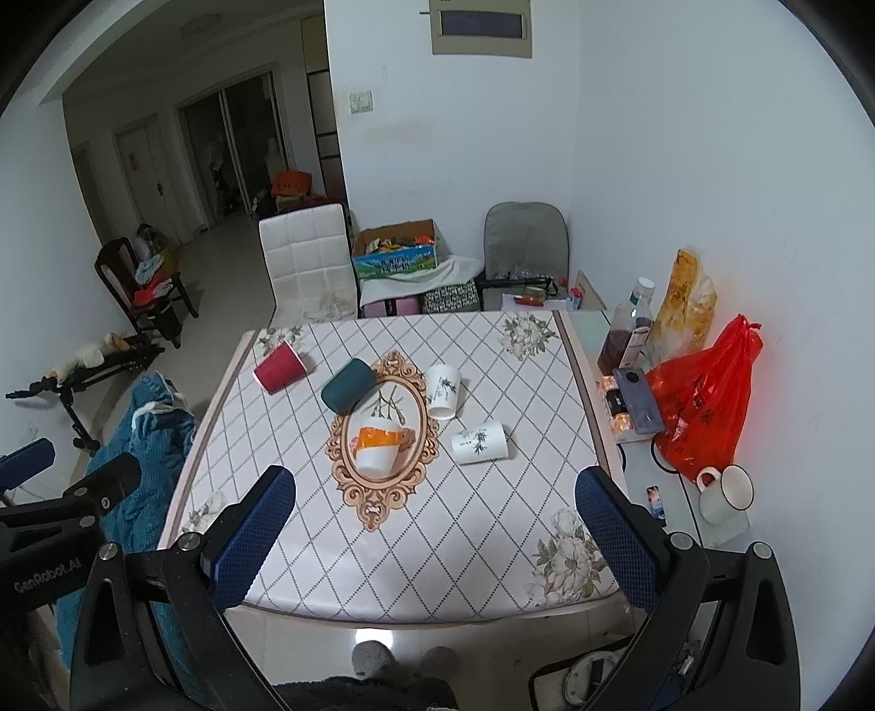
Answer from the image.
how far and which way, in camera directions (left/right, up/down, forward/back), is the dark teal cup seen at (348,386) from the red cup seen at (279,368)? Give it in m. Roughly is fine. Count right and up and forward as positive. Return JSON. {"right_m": 0.17, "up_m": -0.04, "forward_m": -0.04}
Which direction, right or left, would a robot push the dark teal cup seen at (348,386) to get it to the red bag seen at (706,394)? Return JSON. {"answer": "right"}
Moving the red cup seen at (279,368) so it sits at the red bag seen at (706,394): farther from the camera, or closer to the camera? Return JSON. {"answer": "closer"}
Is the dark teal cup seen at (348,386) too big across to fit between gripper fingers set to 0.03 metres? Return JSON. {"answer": true}
